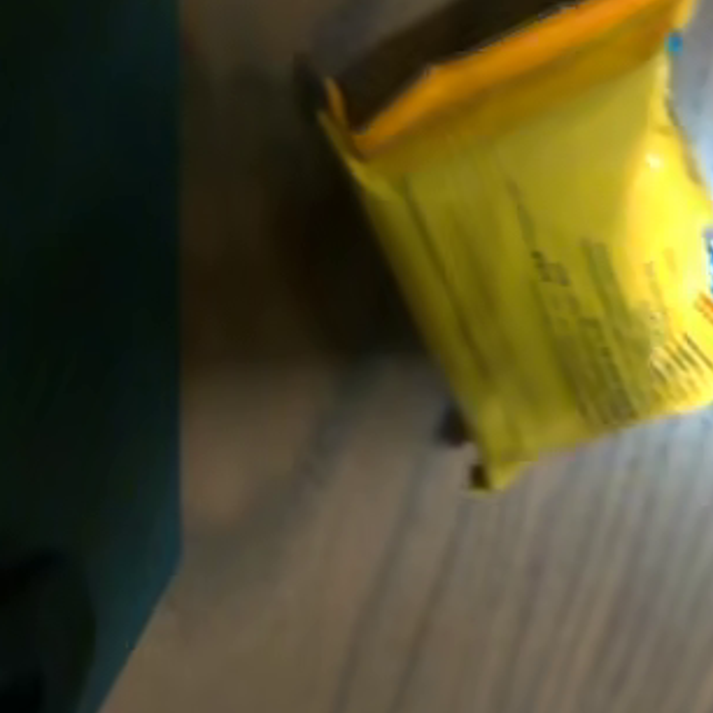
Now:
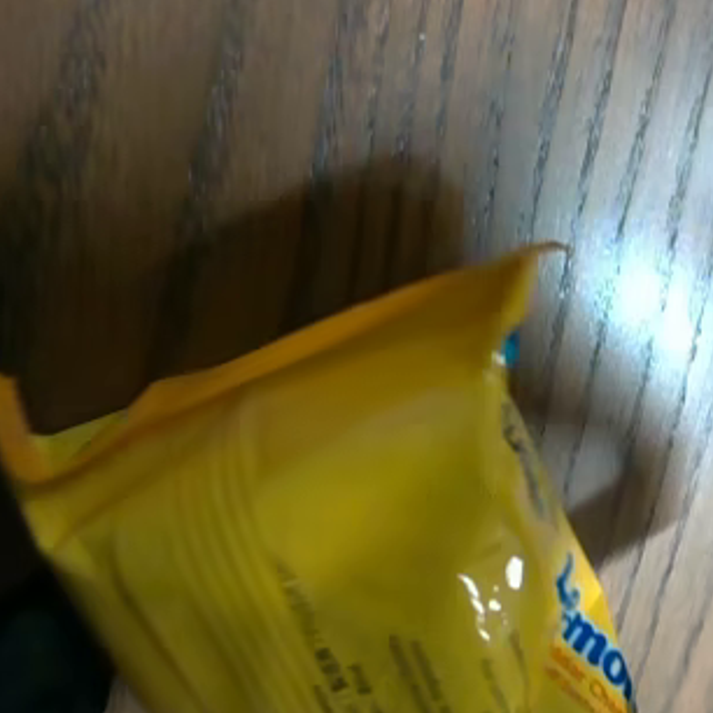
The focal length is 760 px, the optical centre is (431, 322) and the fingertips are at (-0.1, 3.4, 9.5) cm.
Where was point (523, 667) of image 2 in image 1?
[675, 275]
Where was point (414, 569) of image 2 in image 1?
[603, 190]
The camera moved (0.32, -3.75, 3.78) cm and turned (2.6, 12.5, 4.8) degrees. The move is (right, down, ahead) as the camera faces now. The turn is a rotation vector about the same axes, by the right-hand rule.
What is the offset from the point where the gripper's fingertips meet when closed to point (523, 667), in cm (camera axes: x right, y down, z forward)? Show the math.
In image 1: (675, 275)
Lens distortion: small
Corrected for the turn = (675, 275) rotated by (-2.6, -12.5, -4.8) degrees = (498, 298)
Shift in y = 298 - 667 = -369 px
Pixels from centre = 298 - 322 = -24 px
Depth = (focal length × move down - pixels from centre × move ahead) / shift = (760 × (-3.75) - (-24) × 3.78) / (-369) = (-2850 - (-90.72)) / (-369) = -2759.28 / (-369) = 7.5 cm
Right of the camera = (x - centre x) × depth / focal length = (523 - 431) × 7.5 / 760 = 0.9 cm
Down from the camera = (y - centre y) × depth / focal length = (667 - 322) × 7.5 / 760 = 3.4 cm
Offset = (right, down, depth) - fingertips = (0.9, 3.4, 7.5) - (-0.1, 3.4, 9.5) = (1.0, 0.0, -2.0) cm
Between the fingers? yes
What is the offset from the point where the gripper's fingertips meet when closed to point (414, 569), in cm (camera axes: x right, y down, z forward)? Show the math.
In image 1: (603, 190)
Lens distortion: small
Corrected for the turn = (603, 190) rotated by (-2.6, -12.5, -4.8) degrees = (424, 221)
Shift in y = 221 - 569 = -348 px
Pixels from centre = 221 - 322 = -101 px
Depth = (focal length × move down - pixels from centre × move ahead) / shift = (760 × (-3.75) - (-101) × 3.78) / (-348) = (-2850 - (-381.78)) / (-348) = -2468.22 / (-348) = 7.1 cm
Right of the camera = (x - centre x) × depth / focal length = (414 - 431) × 7.1 / 760 = -0.2 cm
Down from the camera = (y - centre y) × depth / focal length = (569 - 322) × 7.1 / 760 = 2.3 cm
Offset = (right, down, depth) - fingertips = (-0.2, 2.3, 7.1) - (-0.1, 3.4, 9.5) = (-0.1, -1.1, -2.4) cm
Between the fingers? no
